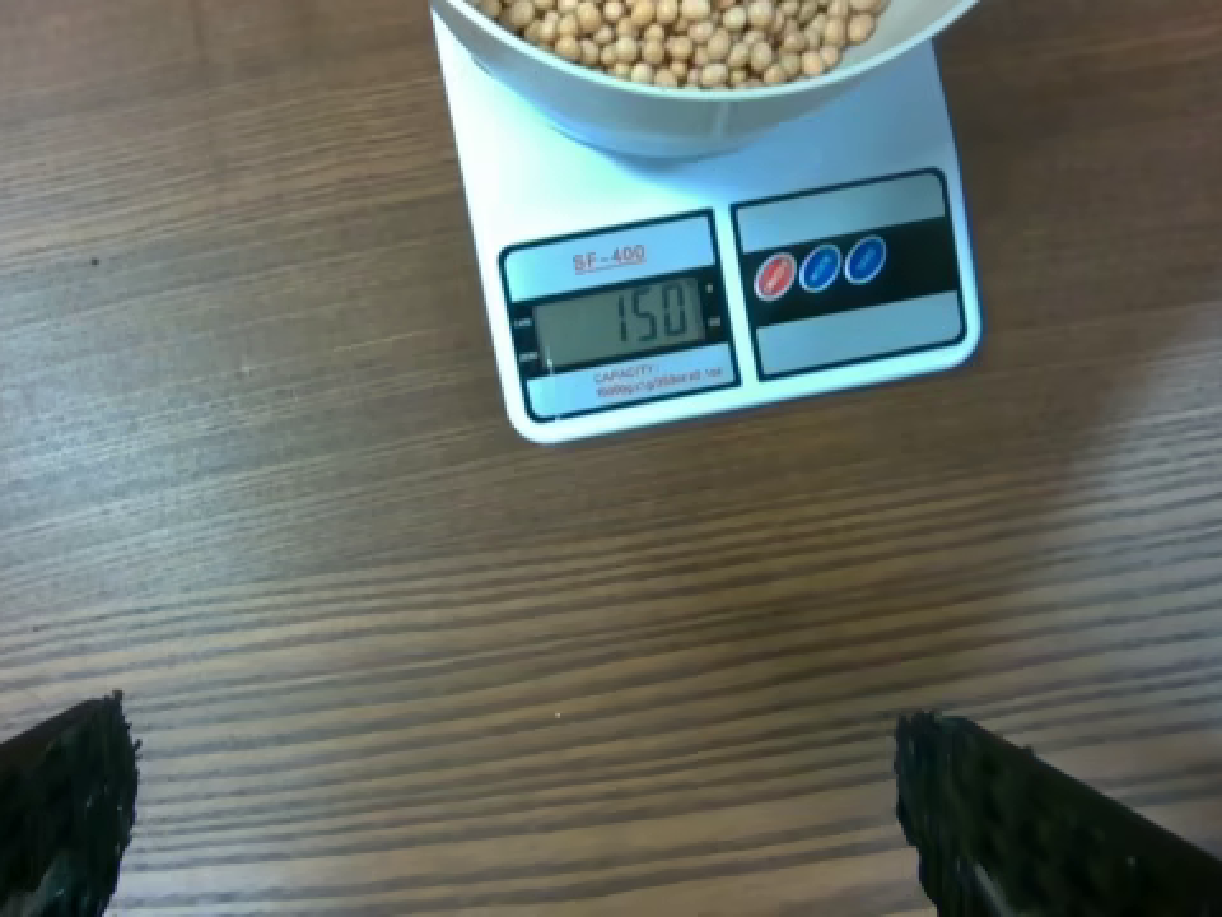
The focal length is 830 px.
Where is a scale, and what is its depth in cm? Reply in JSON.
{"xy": [747, 278], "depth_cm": 25.6}
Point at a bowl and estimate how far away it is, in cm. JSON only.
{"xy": [622, 115], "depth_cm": 19.1}
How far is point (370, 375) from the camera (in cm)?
27.6
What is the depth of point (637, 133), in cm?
20.7
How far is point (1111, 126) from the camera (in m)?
0.28
